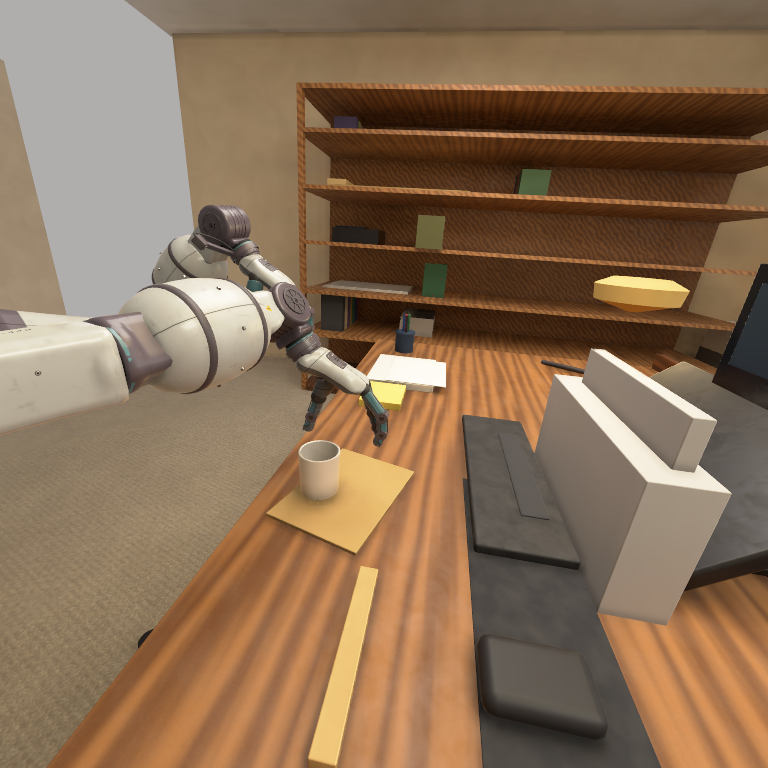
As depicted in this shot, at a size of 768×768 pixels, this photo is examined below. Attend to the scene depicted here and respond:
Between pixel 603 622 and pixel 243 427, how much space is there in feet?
7.777

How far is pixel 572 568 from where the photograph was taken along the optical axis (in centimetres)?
62.1

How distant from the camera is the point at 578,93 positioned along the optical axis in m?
2.230

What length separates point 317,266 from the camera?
3627 millimetres

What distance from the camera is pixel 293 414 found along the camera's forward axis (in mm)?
2753

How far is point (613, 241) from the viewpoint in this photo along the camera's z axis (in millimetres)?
3115

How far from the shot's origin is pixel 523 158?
2.811 metres

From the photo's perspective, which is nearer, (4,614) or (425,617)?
(425,617)

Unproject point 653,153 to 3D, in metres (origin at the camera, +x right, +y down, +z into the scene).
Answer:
(1.834, -1.569, 2.456)

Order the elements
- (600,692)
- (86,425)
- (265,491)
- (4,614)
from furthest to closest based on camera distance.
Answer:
(86,425), (4,614), (265,491), (600,692)

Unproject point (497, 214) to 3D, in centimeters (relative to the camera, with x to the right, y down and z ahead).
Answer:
(100.2, -149.7, 318.7)

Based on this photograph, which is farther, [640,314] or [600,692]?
[640,314]

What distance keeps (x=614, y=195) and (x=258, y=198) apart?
3179 mm

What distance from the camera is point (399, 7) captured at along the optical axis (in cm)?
259.6

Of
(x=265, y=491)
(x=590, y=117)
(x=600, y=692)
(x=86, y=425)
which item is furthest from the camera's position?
(x=590, y=117)

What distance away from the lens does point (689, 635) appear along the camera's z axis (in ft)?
1.730

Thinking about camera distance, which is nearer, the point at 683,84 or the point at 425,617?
the point at 425,617

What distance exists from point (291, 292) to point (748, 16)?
12.966ft

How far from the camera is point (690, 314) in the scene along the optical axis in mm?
3012

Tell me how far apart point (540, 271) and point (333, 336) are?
197.1 centimetres

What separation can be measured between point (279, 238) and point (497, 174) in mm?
2102

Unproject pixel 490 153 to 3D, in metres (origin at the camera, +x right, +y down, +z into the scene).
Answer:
(0.807, -1.747, 2.736)

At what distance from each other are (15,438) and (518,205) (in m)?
3.736
